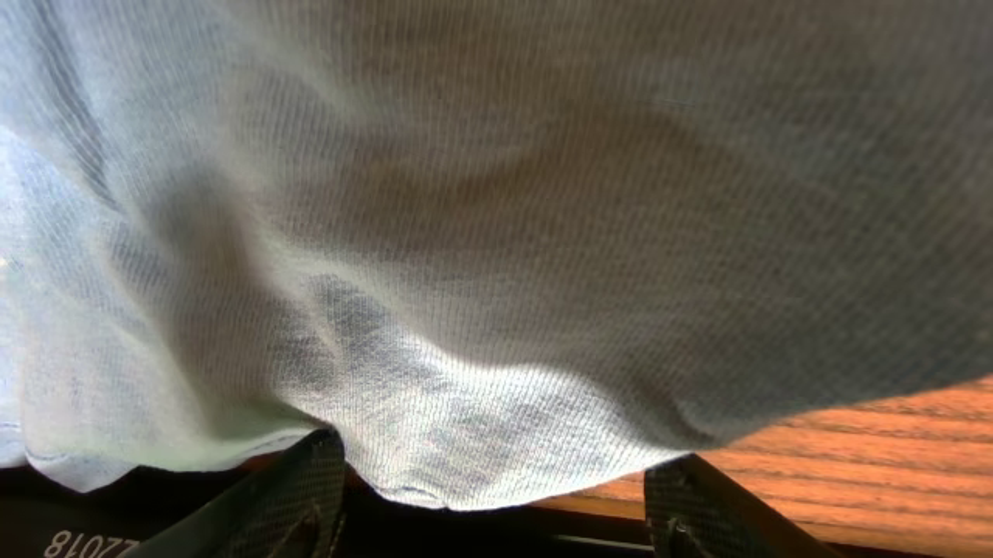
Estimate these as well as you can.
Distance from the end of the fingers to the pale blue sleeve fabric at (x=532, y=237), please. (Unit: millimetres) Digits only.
52
